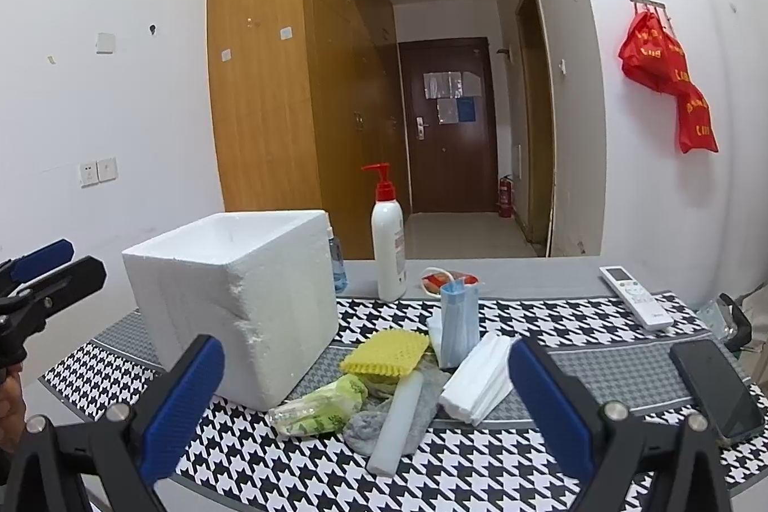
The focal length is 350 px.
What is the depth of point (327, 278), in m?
0.40
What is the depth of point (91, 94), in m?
0.91
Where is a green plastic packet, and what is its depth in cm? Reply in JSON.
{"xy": [320, 407], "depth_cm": 26.7}
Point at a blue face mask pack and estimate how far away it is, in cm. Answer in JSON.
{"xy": [458, 321], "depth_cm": 32.1}
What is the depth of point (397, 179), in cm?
342.8
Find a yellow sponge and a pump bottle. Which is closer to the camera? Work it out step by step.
Yellow sponge: pixel (385, 353), depth ≈ 33.8 cm
Pump bottle: pixel (389, 243), depth ≈ 48.1 cm
Comparison: 33.8 < 48.1
Closer: yellow sponge
